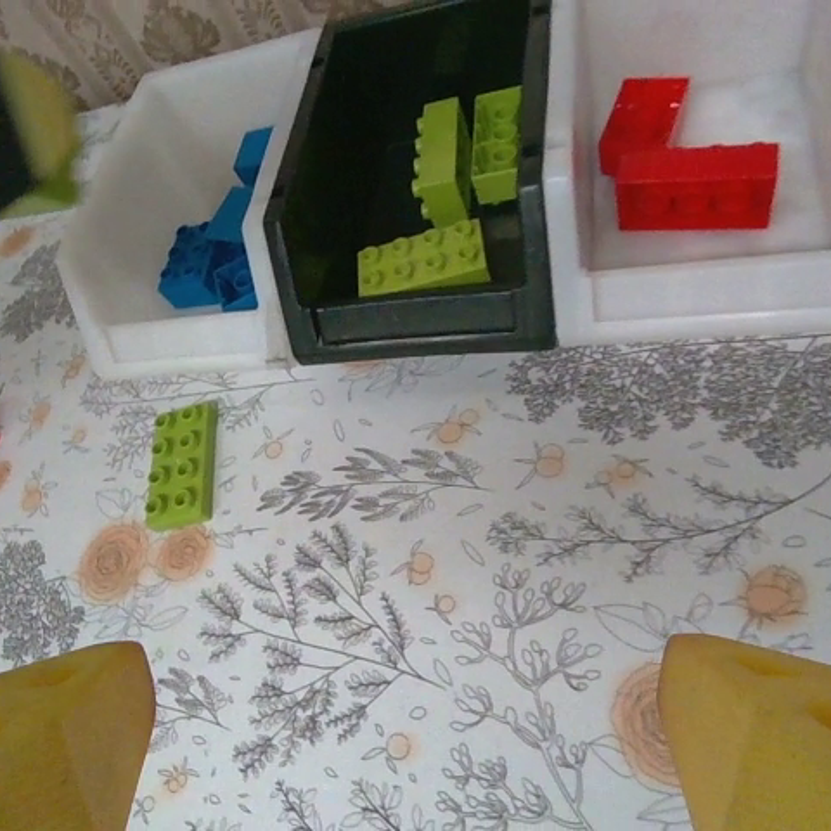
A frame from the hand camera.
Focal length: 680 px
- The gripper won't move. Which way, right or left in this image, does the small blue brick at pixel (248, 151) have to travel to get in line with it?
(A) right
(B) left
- (A)
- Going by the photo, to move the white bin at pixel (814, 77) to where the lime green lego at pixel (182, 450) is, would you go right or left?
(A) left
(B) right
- (A)
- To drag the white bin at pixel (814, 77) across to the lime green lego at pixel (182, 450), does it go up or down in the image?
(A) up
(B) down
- (B)
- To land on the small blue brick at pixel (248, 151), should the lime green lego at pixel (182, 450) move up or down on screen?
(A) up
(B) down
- (A)
